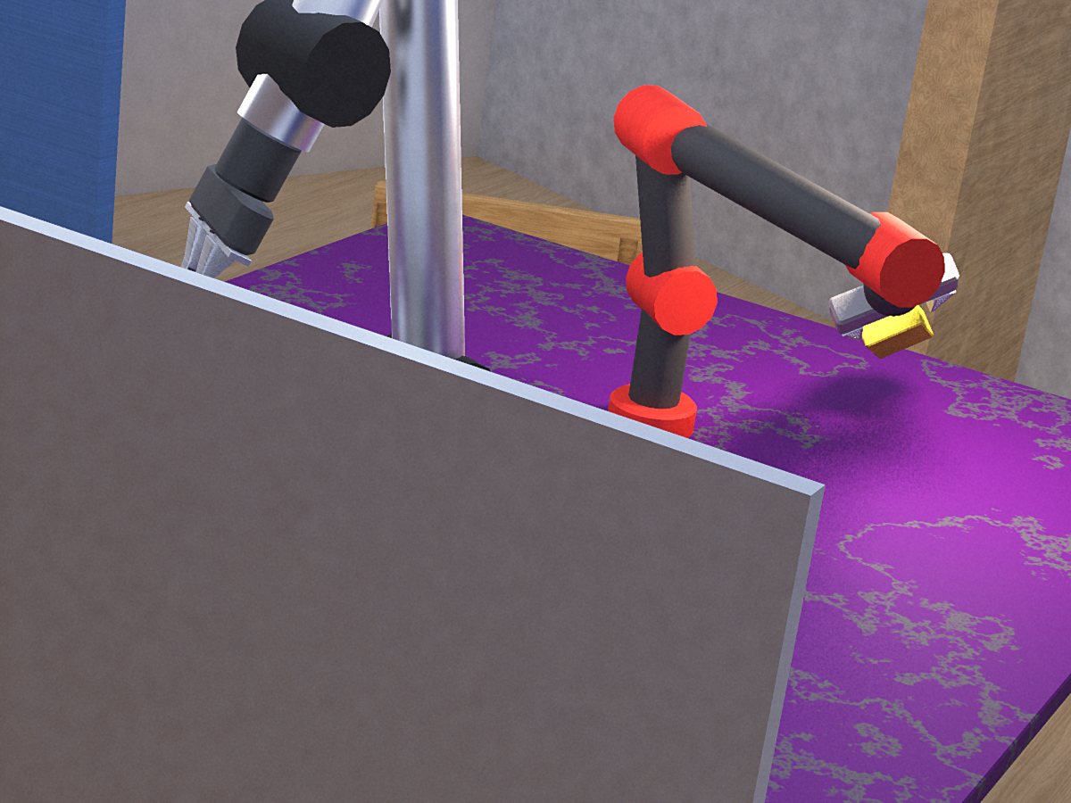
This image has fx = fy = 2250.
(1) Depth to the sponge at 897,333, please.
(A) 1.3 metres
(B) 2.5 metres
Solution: B
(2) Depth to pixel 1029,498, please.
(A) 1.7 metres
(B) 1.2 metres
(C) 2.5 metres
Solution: C
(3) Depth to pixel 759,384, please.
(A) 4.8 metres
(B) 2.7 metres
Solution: B
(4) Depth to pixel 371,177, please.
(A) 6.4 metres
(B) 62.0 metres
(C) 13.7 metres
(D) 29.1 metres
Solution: A
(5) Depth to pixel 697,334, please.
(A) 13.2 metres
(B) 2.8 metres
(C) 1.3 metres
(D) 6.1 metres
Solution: B
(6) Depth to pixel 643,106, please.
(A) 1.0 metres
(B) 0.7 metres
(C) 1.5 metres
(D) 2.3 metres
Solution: D
